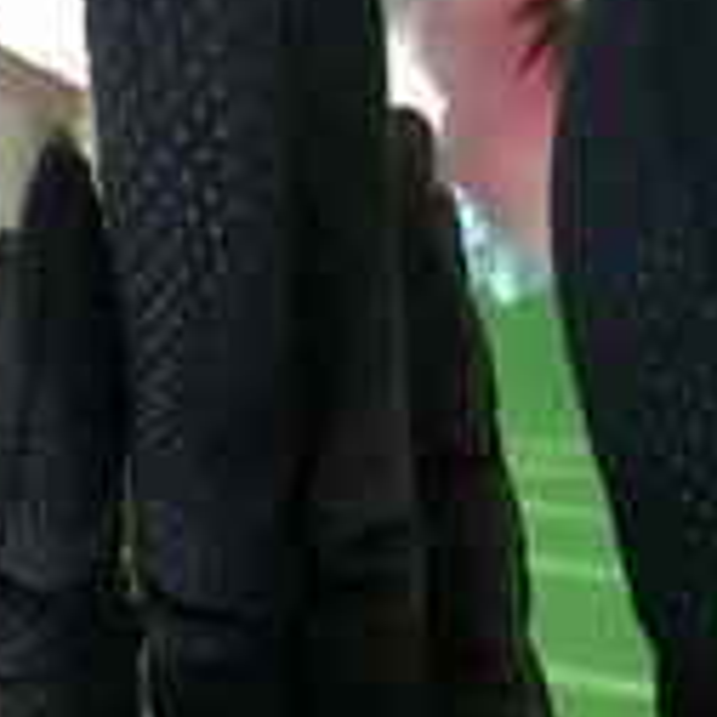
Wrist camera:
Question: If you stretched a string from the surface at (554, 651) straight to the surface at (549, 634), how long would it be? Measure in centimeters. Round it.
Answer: 2 centimeters

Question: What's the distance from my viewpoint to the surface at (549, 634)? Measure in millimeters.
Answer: 1208 millimeters

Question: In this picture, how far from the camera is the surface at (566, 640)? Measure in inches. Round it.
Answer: 47 inches

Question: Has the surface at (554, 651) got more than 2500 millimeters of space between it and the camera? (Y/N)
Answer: N

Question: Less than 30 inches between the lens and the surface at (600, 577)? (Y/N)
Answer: N

